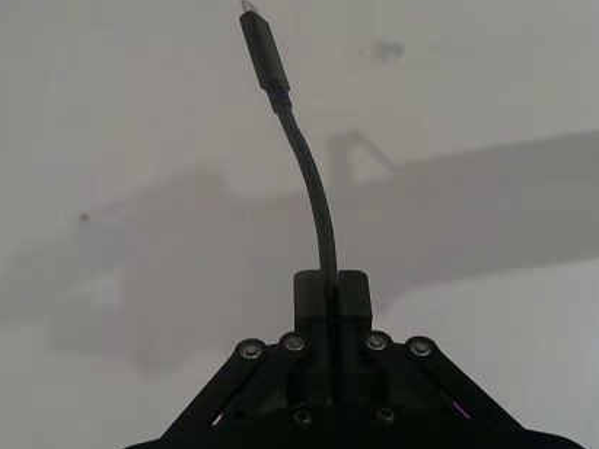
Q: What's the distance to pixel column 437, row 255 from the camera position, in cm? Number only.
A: 25.6
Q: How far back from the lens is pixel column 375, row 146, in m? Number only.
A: 0.295
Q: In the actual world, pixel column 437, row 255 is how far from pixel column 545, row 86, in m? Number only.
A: 0.108
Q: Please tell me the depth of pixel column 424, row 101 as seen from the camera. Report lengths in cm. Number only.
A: 30.3
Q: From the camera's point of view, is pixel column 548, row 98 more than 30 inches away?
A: no
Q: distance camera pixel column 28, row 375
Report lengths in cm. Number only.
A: 27.8
